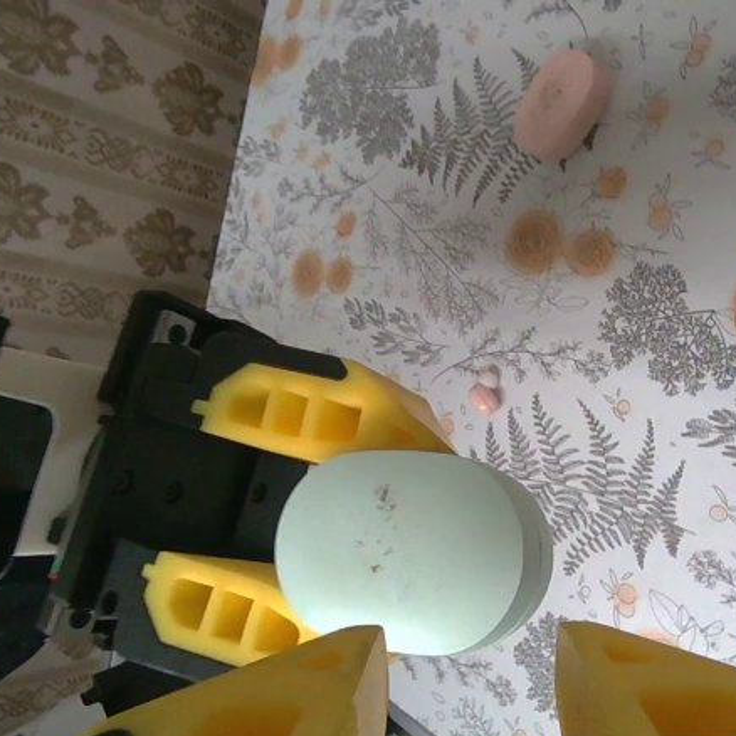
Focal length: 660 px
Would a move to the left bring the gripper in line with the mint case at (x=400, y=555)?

Yes

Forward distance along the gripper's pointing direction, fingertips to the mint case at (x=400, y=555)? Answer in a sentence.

Ignoring sideways offset, the mint case at (x=400, y=555) is ahead of the fingertips along the gripper's pointing direction by 35 mm.

